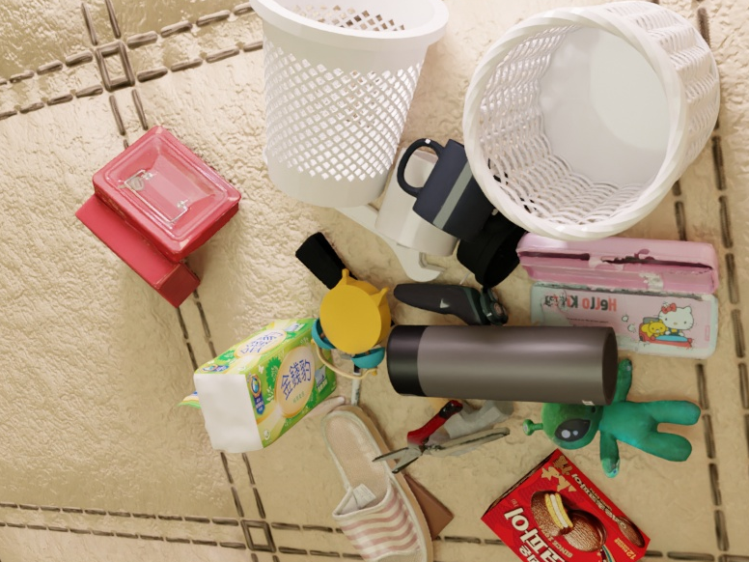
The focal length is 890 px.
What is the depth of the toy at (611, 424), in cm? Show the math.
Opposite edges: (523, 426), (699, 408)
Actual size across the view ≈ 19.6 cm
Size in pixels = √((699 - 523)² + (426 - 408)²) = 177 px
Distance = focal length × actual size / size in pixels = 890 × 19.6 / 177 = 98.6 cm
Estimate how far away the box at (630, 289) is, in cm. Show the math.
Opposite edges: (530, 291), (718, 303)
Actual size across the view ≈ 19.8 cm
Size in pixels = √((718 - 530)² + (303 - 291)²) = 188 px
Distance = focal length × actual size / size in pixels = 890 × 19.8 / 188 = 93.7 cm
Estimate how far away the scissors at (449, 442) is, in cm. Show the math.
Opposite edges: (374, 457), (510, 412)
Actual size across the view ≈ 17.2 cm
Size in pixels = √((510 - 374)² + (457 - 412)²) = 143 px
Distance = focal length × actual size / size in pixels = 890 × 17.2 / 143 = 107.0 cm
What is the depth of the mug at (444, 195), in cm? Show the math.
Opposite edges: (418, 139), (469, 240)
Actual size across the view ≈ 11.2 cm
Size in pixels = √((469 - 418)² + (240 - 139)²) = 113 px
Distance = focal length × actual size / size in pixels = 890 × 11.2 / 113 = 88.2 cm
